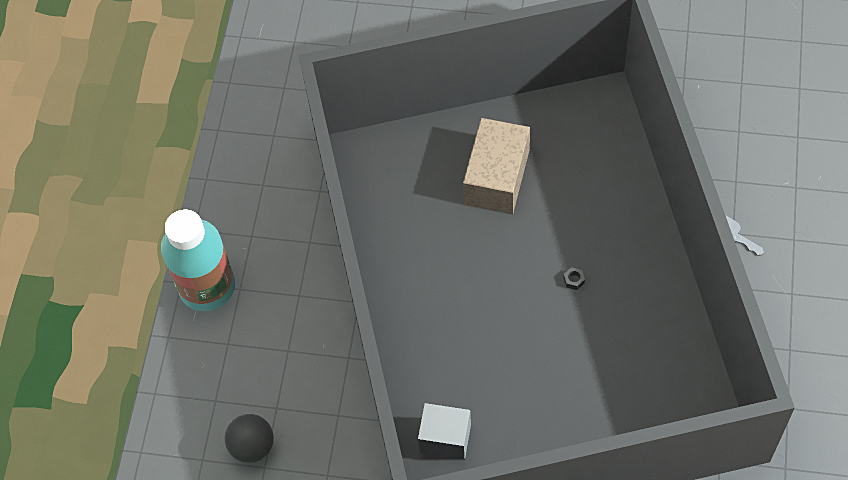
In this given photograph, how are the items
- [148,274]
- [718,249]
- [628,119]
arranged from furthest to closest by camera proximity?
[148,274], [628,119], [718,249]

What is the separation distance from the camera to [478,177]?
4.326ft

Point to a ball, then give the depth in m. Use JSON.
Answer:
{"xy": [249, 438], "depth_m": 1.223}

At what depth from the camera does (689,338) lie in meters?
1.283

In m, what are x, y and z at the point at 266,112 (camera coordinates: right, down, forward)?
(-0.145, -0.118, 1.411)

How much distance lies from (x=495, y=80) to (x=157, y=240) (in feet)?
3.432

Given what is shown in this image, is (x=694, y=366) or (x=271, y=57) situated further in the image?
(x=271, y=57)

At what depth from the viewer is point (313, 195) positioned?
1.368 meters

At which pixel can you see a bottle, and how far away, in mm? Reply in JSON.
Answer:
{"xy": [197, 261], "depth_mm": 1249}

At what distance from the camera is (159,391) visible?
128.7 cm

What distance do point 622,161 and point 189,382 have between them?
1.401ft

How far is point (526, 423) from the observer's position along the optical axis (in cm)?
125.5

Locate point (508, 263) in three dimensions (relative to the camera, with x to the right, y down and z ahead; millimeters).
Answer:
(73, 20, 1324)

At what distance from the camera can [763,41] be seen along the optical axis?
1422 mm

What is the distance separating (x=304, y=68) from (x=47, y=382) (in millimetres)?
1074

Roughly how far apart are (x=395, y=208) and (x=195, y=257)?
0.198m

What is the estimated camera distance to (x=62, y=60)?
2.463 meters

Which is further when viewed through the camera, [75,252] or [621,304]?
[75,252]

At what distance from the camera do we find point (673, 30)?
56.38 inches
